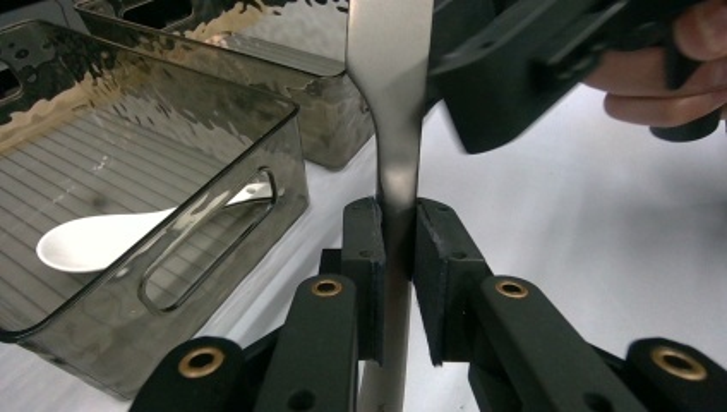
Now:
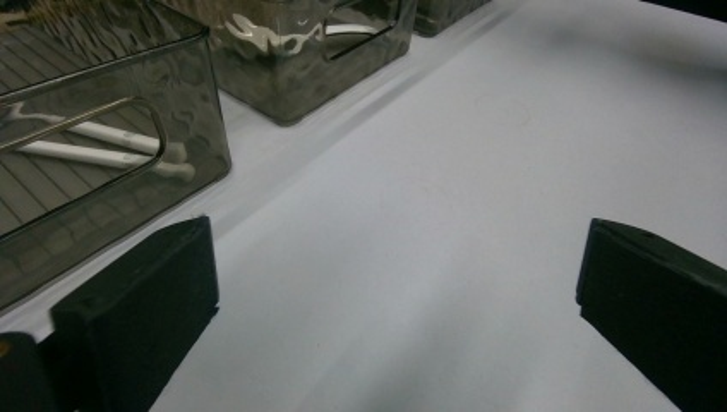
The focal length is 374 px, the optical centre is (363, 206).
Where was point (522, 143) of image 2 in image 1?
hidden
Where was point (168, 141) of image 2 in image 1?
moved
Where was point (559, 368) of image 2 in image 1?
out of view
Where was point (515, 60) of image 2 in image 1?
[444, 185]
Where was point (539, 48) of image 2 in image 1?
[473, 156]
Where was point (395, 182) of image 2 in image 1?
out of view
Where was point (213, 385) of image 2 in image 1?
out of view
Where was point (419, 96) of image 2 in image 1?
hidden
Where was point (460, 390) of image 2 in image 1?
out of view
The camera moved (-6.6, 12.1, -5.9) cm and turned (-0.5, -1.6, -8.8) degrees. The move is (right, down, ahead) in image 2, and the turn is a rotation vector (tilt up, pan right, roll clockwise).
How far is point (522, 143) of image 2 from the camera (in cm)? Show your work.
Same point in image 1: hidden, so can't triangulate
Estimated depth: about 25.0 cm
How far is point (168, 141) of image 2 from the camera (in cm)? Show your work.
Same point in image 1: it moved, so can't triangulate
Estimated depth: about 16.4 cm
